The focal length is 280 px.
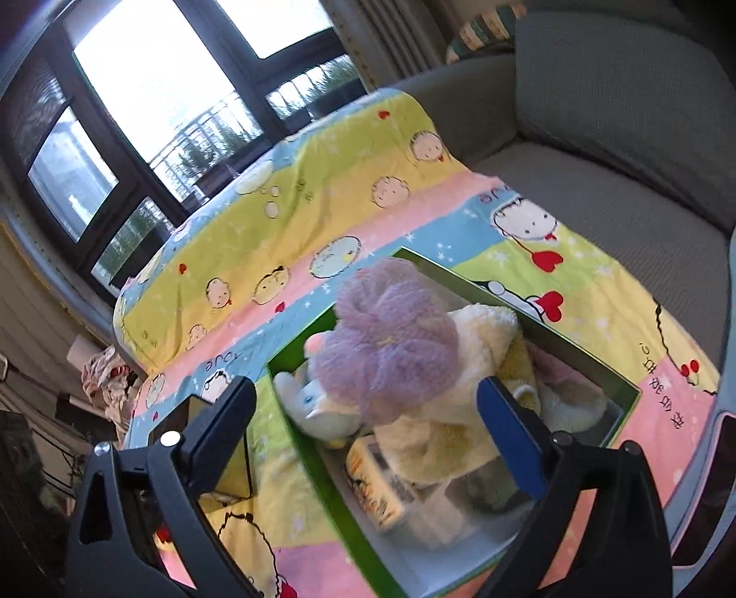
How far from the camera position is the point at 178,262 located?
1.757 ft

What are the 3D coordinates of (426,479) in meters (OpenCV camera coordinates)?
(0.037, 0.118, 0.160)

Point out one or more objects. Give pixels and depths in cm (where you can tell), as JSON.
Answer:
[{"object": "cream-yellow fleecy towel", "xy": [465, 414], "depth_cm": 15.6}, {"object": "pale blue plush toy", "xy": [313, 405], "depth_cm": 21.6}, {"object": "fluffy lilac mesh bath puff", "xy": [391, 335]}]

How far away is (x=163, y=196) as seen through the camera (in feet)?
2.96

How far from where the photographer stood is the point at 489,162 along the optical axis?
1.650ft

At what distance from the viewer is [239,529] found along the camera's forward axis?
22.5 centimetres

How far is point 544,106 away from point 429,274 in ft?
1.59

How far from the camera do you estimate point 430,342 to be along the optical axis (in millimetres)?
163

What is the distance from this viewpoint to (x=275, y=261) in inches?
21.74

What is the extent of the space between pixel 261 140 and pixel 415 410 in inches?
49.59

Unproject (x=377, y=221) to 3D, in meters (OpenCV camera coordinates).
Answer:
(0.014, -0.145, 0.492)

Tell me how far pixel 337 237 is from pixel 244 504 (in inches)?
18.03

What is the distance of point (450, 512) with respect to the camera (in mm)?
165

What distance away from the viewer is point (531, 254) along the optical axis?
30.0 centimetres

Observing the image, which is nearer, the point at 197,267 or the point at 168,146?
the point at 197,267

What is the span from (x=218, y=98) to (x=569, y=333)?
138.3 centimetres

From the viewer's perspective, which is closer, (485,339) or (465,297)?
(485,339)

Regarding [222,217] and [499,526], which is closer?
[499,526]
